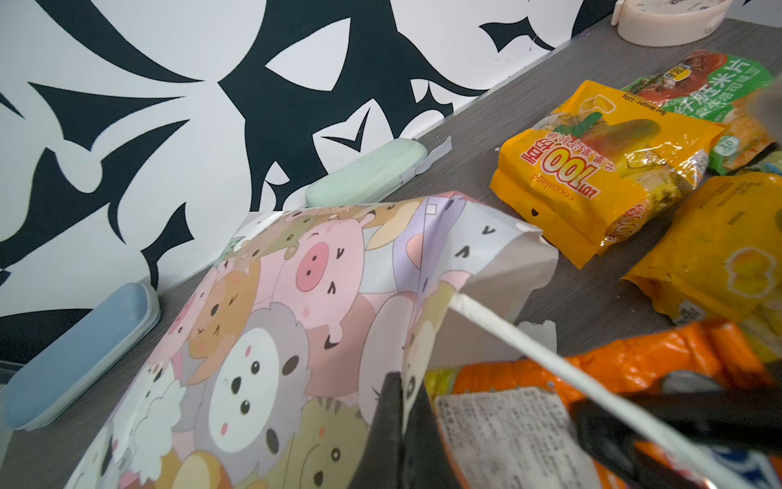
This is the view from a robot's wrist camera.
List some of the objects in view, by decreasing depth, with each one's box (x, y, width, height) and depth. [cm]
1. light green case: [305, 139, 123, 69], 36.2 cm
2. yellow snack bag: [491, 81, 232, 188], 24.8 cm

